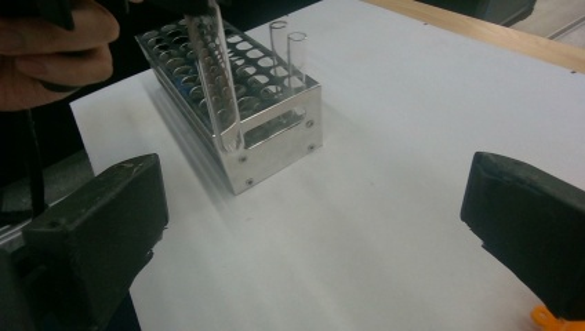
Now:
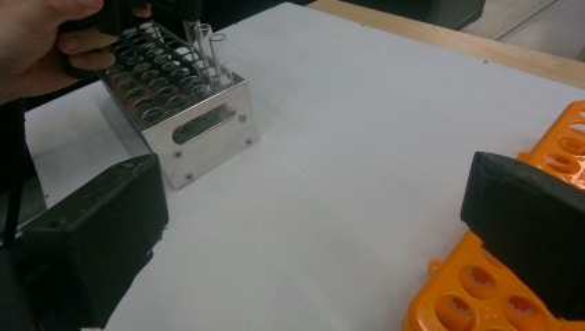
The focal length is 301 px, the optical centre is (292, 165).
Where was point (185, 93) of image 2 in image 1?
[254, 94]
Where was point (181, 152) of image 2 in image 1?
[246, 157]
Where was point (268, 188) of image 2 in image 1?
[334, 201]
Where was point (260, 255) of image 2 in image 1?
[331, 277]
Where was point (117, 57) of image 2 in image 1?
[176, 49]
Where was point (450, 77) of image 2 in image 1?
[532, 89]
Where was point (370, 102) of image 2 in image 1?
[441, 112]
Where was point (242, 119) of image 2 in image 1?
[309, 124]
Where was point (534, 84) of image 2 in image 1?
out of view
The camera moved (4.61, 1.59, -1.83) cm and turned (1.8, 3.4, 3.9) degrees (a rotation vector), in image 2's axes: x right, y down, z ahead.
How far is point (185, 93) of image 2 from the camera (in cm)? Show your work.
Same point in image 1: (254, 94)
Lens distortion: small
Corrected for the turn = (254, 94) rotated by (-1.8, -3.4, -3.9) degrees = (232, 107)
Disparity in x = 232 − 185 = 47 px
Pixels from centre = 232 − 292 = -60 px
Depth = (focal length × move right − pixels from centre × move ahead) / disparity = (301 × 4.61 − (-60) × (-1.83)) / 47 = (1387.61 − 109.8) / 47 = 1277.81 / 47 = 27.2 cm
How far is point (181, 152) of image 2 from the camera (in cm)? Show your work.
Same point in image 1: (246, 157)
Lens distortion: small
Corrected for the turn = (246, 157) rotated by (-1.8, -3.4, -3.9) degrees = (227, 170)
Disparity in x = 227 − 181 = 46 px
Pixels from centre = 227 − 292 = -65 px
Depth = (focal length × move right − pixels from centre × move ahead) / disparity = (301 × 4.61 − (-65) × (-1.83)) / 46 = (1387.61 − 118.95) / 46 = 1268.66 / 46 = 27.6 cm
